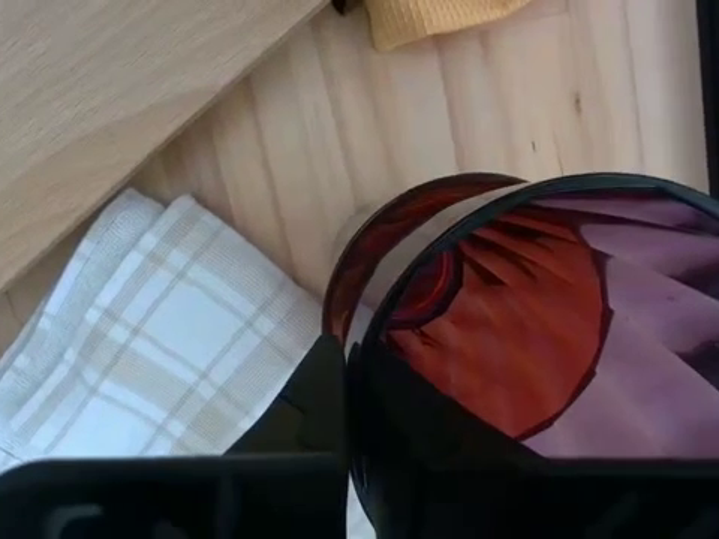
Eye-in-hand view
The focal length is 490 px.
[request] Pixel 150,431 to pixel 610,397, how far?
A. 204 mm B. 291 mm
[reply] A
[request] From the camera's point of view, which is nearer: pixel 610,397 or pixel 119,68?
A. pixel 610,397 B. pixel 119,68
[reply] A
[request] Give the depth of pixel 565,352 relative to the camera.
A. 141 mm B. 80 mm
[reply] A
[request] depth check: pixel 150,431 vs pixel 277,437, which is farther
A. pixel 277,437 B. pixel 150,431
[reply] B
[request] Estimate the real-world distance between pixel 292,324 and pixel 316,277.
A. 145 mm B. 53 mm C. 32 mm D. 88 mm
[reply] C
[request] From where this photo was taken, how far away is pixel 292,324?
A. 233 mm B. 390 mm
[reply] A
